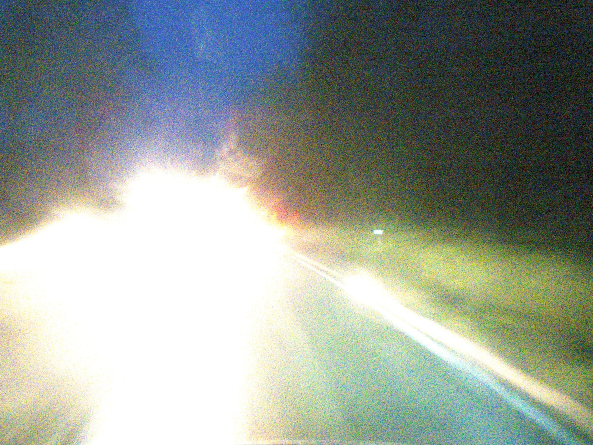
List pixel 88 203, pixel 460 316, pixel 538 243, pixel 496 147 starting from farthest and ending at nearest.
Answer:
pixel 88 203, pixel 496 147, pixel 538 243, pixel 460 316

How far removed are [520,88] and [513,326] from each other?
1072 centimetres

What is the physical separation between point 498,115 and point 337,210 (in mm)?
24286

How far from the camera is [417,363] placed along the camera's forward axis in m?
6.72

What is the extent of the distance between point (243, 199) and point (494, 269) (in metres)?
13.0

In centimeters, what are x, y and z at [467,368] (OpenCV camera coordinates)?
(185, 150, 655)

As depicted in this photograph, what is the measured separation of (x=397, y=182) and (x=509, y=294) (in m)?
21.3

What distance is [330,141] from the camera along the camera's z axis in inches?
1560

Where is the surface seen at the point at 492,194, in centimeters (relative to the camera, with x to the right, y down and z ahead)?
(571, -79, 1760)

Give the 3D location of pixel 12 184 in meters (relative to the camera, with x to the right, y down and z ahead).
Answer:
(-12.36, -1.57, 25.71)

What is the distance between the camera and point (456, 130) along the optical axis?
27895 mm

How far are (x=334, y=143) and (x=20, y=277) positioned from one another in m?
27.6

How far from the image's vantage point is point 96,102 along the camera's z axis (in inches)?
1339

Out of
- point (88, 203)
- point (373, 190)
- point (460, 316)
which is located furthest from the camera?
point (88, 203)

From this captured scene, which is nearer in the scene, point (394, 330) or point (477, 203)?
point (394, 330)

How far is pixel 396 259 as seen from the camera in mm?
17613

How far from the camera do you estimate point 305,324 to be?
8.60m

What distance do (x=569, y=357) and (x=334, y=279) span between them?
10.1 meters

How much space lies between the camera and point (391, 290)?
12089mm

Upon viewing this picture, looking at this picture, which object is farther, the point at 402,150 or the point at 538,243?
the point at 402,150

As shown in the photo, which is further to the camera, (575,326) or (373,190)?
(373,190)

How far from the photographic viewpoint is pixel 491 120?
17.2m

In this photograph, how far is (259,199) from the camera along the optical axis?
23.3 metres
